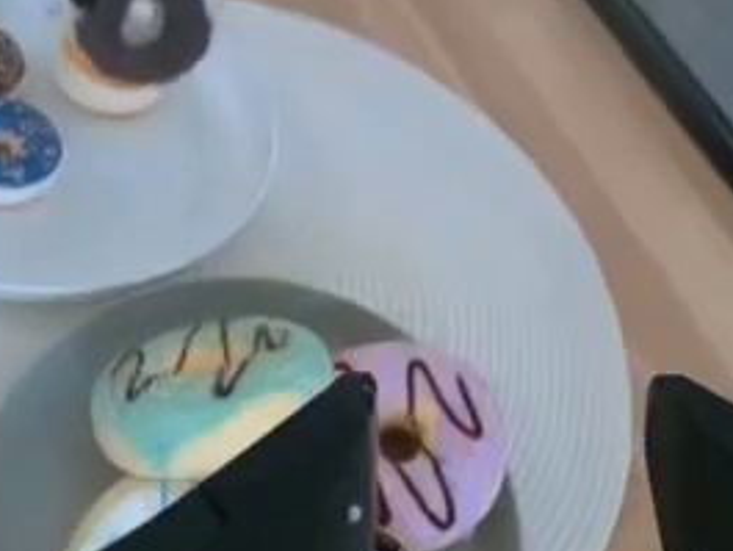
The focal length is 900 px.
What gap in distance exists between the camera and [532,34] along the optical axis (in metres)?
0.573

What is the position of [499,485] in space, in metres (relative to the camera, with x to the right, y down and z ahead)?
(0.052, 0.082, 0.347)

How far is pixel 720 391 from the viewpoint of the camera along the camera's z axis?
0.444 metres

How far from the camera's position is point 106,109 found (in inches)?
16.12

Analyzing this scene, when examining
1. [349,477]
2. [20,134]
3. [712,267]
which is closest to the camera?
[349,477]

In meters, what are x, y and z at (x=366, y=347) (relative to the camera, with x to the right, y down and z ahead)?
(0.001, 0.028, 0.357)

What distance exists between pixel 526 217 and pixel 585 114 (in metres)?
0.112

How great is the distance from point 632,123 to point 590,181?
0.074 m

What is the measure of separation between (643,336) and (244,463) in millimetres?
401

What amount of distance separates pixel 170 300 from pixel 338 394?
27.1 cm

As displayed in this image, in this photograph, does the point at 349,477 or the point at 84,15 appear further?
the point at 84,15

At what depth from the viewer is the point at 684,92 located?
0.564 metres

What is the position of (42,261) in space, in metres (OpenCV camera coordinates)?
(-0.125, -0.005, 0.361)

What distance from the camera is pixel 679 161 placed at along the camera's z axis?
543 millimetres

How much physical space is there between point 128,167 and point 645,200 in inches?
11.32

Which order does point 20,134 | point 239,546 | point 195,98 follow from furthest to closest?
point 195,98
point 20,134
point 239,546

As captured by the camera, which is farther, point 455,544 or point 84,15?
point 455,544

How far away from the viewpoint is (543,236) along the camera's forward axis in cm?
46.2

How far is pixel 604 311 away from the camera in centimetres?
44.5

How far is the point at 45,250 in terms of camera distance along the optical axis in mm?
367

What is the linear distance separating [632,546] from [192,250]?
0.224m

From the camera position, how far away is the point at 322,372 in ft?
1.002

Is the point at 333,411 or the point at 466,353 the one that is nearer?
the point at 333,411
